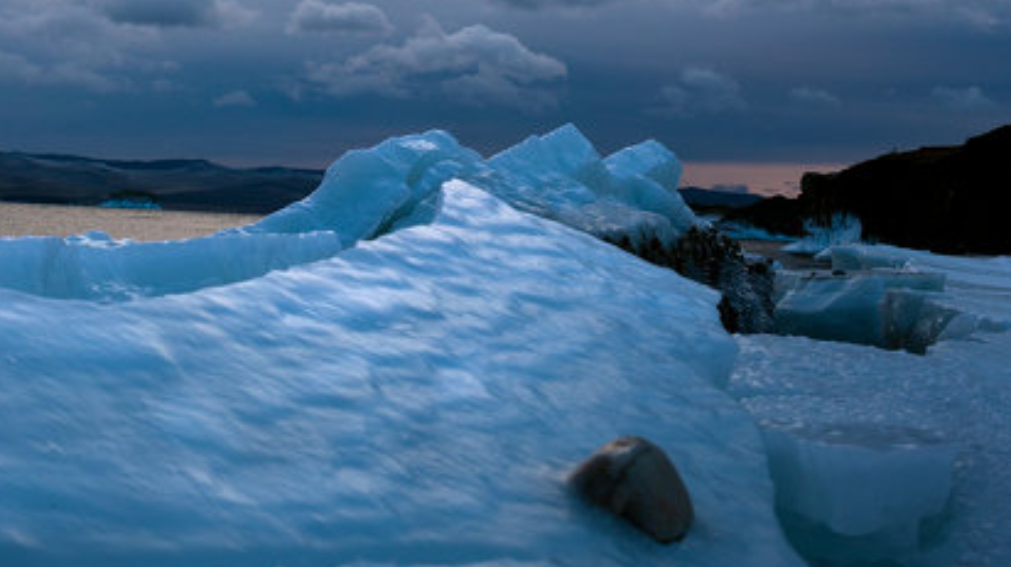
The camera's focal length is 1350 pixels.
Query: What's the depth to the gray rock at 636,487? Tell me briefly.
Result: Somewhere near 2.18 m.
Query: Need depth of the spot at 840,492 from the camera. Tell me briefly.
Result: Maybe 2.62 m.
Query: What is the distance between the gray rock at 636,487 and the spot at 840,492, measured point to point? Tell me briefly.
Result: That's roughly 0.65 m.
